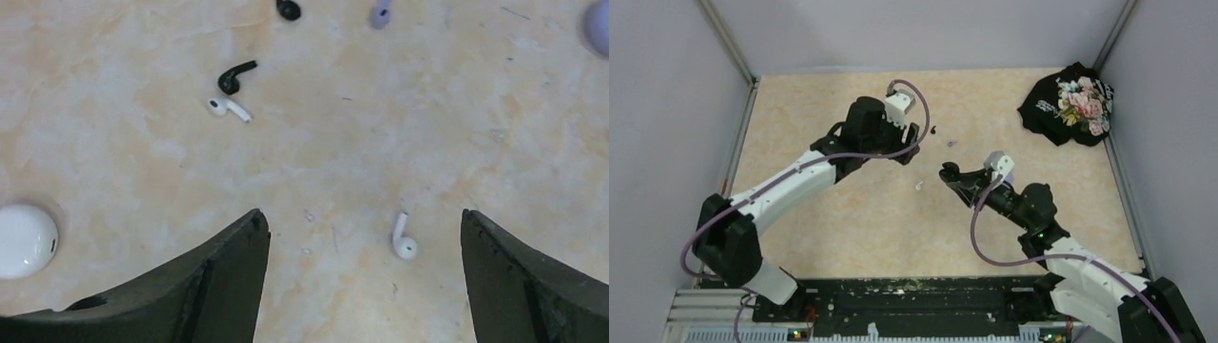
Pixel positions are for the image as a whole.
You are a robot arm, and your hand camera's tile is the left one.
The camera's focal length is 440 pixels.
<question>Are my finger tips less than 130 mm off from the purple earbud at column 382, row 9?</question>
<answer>nope</answer>
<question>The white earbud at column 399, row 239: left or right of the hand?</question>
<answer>right</answer>
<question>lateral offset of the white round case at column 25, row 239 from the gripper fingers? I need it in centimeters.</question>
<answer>22.4 cm left</answer>
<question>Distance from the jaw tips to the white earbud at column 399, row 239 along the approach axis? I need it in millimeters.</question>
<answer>~79 mm</answer>
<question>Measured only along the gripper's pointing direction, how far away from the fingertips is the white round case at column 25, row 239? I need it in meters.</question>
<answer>~0.062 m</answer>
